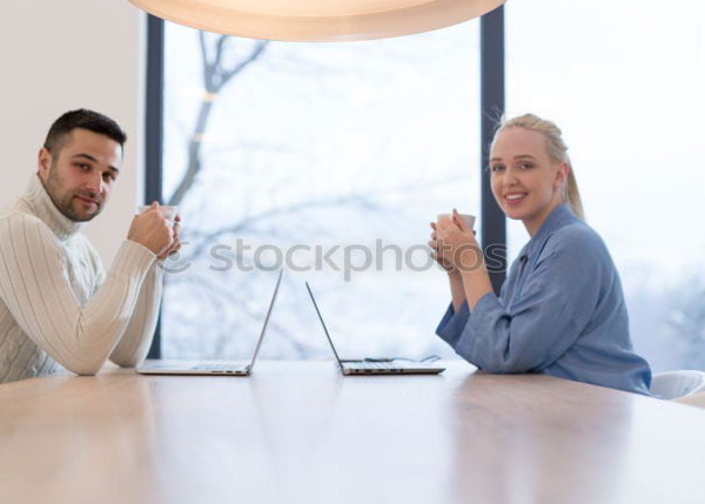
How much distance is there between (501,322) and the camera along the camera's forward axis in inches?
66.4

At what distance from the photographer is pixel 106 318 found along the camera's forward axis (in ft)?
5.15

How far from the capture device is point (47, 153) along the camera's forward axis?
1.96 metres

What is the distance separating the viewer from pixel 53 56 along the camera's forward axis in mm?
3210

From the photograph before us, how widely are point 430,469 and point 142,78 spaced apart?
304 centimetres

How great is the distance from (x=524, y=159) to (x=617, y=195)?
5.85 feet

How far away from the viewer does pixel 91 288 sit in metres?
2.06

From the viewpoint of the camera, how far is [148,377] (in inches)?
60.3

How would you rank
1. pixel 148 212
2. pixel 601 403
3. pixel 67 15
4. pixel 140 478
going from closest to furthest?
pixel 140 478, pixel 601 403, pixel 148 212, pixel 67 15

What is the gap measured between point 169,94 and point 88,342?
2.12 meters

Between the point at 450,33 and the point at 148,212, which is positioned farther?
the point at 450,33

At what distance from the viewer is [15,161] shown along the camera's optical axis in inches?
125

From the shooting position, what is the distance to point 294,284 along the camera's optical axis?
350 cm

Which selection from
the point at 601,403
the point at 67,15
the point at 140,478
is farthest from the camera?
the point at 67,15

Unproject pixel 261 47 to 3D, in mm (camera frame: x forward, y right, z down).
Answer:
(3527, -414, -929)

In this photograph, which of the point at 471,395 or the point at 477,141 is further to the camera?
the point at 477,141

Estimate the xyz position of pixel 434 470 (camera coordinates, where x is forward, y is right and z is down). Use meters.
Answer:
(0.62, 0.07, 0.18)

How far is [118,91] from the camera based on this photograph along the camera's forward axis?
3.22 m

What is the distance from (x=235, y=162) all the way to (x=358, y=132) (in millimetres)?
572

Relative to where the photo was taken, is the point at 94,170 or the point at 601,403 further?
the point at 94,170

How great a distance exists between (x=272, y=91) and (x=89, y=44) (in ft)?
2.62

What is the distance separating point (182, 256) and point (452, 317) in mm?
1721

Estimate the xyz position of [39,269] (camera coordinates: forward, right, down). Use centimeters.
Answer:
(158, -64, 4)
